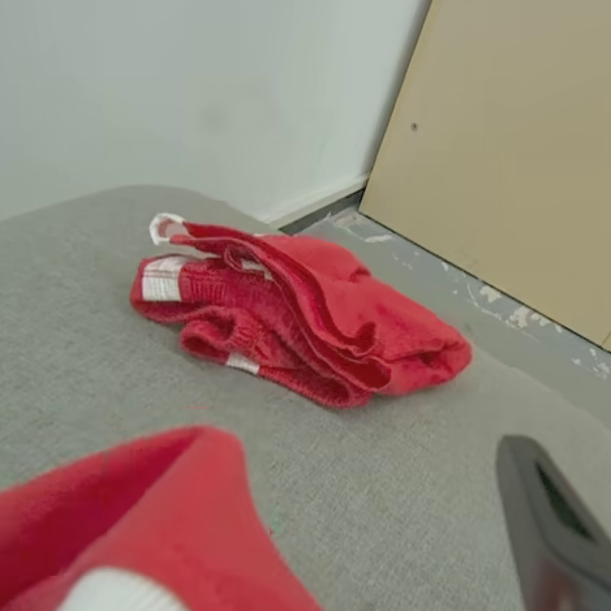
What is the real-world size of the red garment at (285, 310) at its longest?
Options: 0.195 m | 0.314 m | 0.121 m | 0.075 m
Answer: 0.195 m
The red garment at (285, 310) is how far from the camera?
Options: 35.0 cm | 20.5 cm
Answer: 35.0 cm
